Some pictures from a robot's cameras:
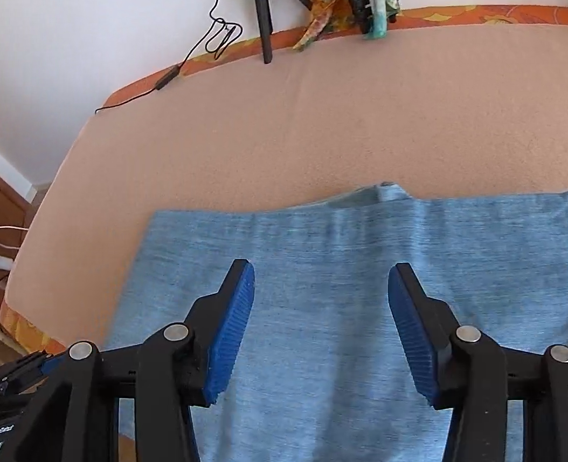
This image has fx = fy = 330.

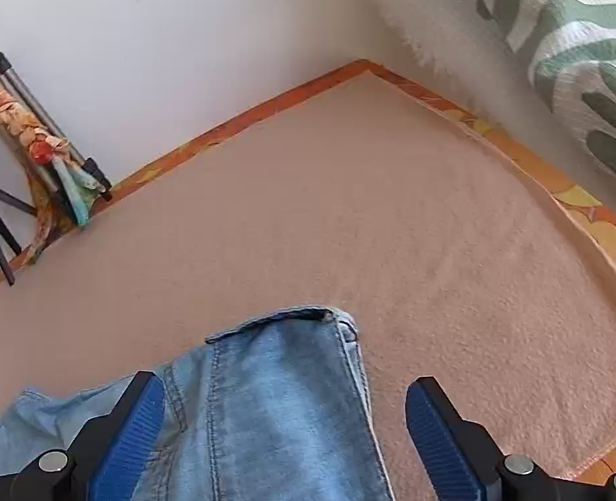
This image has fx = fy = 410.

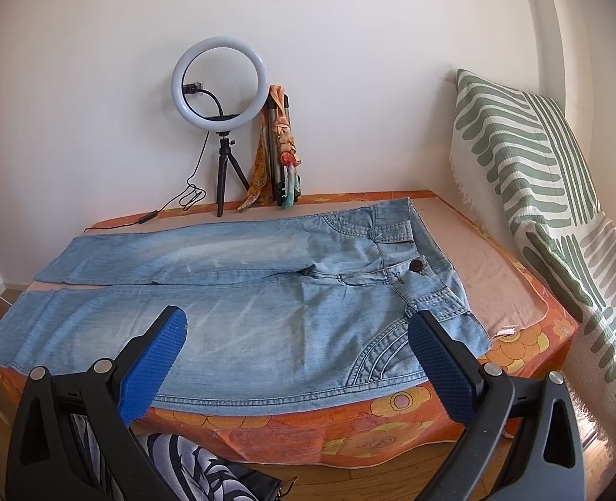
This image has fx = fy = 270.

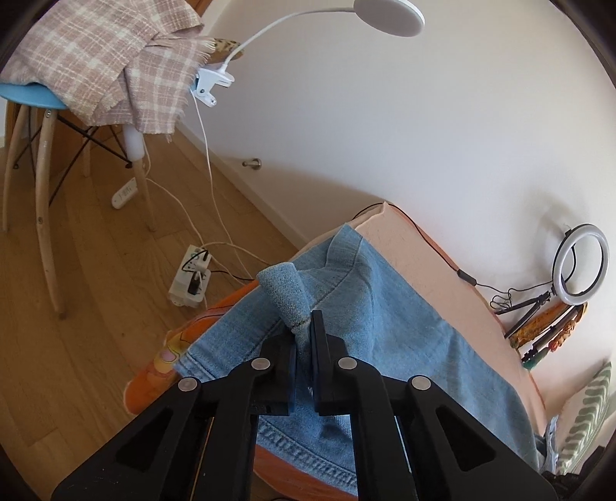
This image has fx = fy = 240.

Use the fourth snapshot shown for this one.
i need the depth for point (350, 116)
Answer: 0.588 meters
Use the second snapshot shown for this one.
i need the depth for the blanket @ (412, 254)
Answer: 0.283 meters
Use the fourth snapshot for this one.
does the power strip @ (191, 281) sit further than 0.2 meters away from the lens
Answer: Yes
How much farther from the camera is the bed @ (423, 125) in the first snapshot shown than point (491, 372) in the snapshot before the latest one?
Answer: 0.256 meters
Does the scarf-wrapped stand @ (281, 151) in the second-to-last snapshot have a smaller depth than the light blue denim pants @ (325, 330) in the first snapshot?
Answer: No
